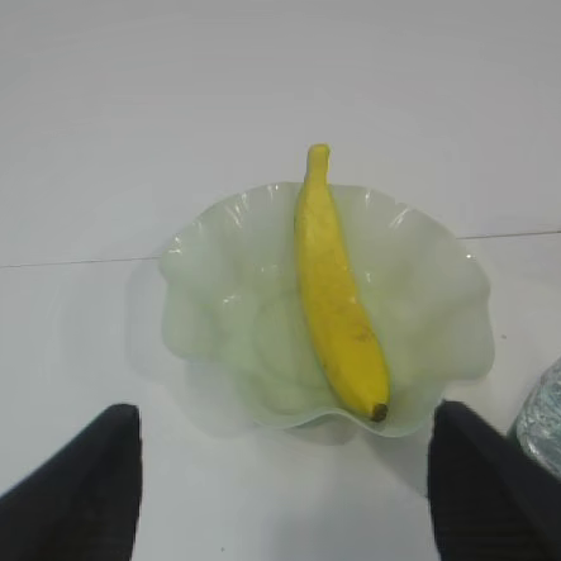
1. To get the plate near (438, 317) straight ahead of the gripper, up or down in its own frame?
down
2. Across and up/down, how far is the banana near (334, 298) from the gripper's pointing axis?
3.7 centimetres right, then 8.9 centimetres down
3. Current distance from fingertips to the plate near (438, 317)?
32.6 centimetres
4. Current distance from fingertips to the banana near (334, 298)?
30.6 centimetres
